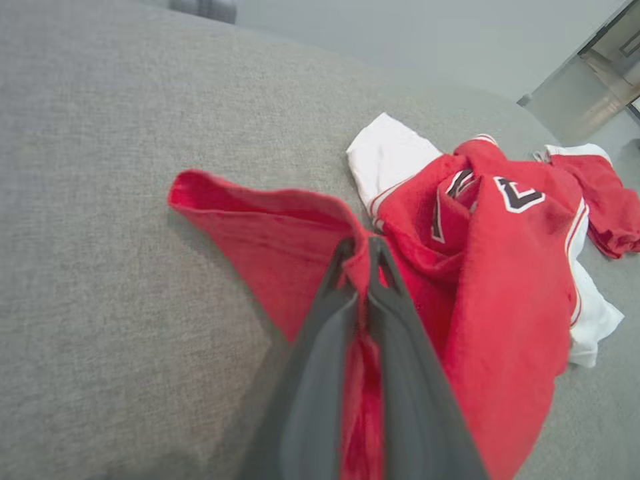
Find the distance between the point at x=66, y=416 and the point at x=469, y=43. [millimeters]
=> 958 mm
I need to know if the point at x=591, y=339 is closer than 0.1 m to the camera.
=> No.
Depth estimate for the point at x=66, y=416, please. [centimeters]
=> Around 11.7 cm.
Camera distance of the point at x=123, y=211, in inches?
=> The camera is 6.2 in from the point at x=123, y=211.
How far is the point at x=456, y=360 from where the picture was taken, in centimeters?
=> Depth: 11.5 cm.
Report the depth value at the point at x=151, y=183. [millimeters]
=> The depth is 169 mm.
